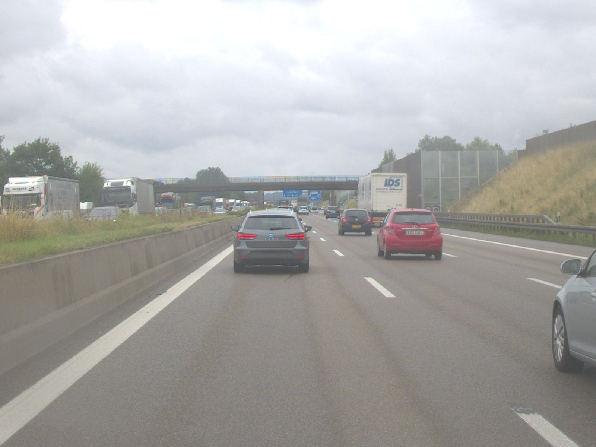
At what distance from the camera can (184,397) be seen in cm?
1007

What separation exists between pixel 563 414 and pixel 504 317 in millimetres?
8257

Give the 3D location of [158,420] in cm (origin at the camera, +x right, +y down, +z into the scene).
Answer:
(-99, 139, 909)

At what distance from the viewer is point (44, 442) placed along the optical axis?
321 inches

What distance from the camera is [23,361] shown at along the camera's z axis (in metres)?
11.8

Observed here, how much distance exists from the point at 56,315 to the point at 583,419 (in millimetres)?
6596

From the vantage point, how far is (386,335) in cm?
1519

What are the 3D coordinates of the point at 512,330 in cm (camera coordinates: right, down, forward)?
(266, 133, 1585)

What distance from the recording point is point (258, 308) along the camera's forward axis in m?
18.9

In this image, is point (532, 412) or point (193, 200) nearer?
point (532, 412)

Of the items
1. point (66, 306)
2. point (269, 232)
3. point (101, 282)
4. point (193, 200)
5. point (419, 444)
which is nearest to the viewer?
point (419, 444)

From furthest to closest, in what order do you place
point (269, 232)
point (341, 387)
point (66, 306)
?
1. point (269, 232)
2. point (66, 306)
3. point (341, 387)

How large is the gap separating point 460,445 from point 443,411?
4.65 feet

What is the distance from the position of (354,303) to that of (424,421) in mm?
10802

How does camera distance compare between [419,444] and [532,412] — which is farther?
[532,412]

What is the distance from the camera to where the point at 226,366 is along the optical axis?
12.2 metres

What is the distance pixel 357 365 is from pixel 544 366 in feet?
5.94

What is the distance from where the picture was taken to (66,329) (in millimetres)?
13976

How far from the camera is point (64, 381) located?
11.0m

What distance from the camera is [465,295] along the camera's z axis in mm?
21993

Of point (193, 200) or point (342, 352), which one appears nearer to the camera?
point (342, 352)

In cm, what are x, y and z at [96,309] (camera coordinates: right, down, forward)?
(-257, 109, 1625)

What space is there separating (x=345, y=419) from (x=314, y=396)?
109cm
